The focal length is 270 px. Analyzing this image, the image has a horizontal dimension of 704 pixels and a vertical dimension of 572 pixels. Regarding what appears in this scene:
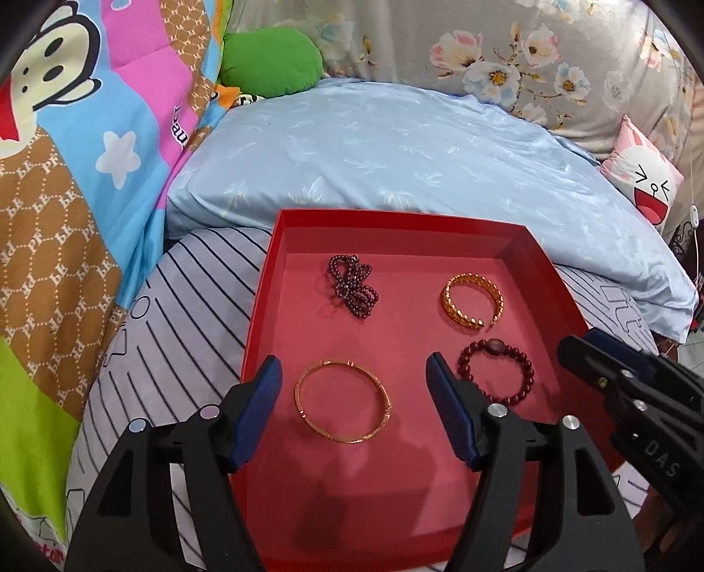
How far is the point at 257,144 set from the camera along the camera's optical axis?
0.334 metres

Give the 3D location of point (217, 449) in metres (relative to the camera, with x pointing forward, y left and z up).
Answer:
(0.060, 0.039, -0.047)

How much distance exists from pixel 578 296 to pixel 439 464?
0.257 m

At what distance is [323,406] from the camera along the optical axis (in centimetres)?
15.9

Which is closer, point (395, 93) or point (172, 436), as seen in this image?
point (172, 436)

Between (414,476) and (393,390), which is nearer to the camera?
(414,476)

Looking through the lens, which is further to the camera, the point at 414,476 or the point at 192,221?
the point at 192,221

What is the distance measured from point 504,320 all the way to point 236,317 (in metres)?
0.225

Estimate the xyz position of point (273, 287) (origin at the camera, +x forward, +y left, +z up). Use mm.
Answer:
(188, 56, -1)

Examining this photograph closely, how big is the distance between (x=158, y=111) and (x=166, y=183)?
0.095 meters

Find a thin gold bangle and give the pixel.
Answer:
[342,406]

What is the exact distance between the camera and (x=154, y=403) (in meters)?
0.141

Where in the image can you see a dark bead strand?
(352,286)

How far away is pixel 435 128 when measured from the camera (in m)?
0.462

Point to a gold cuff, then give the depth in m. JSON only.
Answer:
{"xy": [472, 300], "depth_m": 0.222}

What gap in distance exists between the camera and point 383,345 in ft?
0.627

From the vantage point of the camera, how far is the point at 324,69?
72.4cm

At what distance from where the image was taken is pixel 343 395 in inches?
6.48

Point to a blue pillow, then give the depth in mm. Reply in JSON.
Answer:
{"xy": [418, 154], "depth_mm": 349}

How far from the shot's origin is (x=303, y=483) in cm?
12.4

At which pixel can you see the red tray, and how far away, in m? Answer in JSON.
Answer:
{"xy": [264, 282], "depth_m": 0.165}

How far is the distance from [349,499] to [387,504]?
0.022 metres
